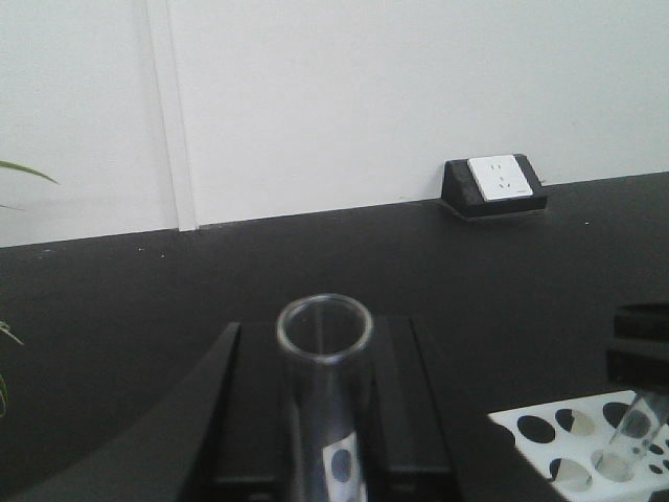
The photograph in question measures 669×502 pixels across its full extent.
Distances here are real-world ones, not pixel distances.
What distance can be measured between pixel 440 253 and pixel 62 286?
0.50 m

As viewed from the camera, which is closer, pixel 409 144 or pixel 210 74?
pixel 210 74

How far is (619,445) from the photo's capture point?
31.9 centimetres

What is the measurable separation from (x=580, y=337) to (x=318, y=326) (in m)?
0.55

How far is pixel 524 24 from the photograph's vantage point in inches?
31.77

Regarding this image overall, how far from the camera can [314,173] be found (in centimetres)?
81.9

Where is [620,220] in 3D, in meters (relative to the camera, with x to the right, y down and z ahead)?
(0.467, -0.014, 0.824)

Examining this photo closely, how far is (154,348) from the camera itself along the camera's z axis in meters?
0.54

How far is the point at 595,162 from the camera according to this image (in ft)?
3.17

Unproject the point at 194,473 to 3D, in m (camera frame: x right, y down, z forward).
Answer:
(-0.017, 0.032, 0.068)

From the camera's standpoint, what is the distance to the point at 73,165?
71.4cm

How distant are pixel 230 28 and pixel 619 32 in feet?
2.09

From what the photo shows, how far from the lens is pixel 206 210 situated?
795mm

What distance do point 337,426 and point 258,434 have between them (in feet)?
0.05

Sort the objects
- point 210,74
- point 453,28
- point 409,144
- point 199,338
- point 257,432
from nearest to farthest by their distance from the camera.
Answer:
point 257,432, point 199,338, point 210,74, point 453,28, point 409,144

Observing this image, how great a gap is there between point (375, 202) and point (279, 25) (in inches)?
12.70

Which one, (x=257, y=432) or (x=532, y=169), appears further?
(x=532, y=169)

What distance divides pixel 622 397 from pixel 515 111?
1.997ft

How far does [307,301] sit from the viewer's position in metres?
0.10

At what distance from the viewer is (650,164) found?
1.00 metres

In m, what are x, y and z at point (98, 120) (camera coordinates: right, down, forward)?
(-0.306, -0.146, 0.697)

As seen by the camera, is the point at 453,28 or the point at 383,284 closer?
the point at 383,284

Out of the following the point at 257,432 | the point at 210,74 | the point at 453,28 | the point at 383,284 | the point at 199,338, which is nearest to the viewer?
the point at 257,432
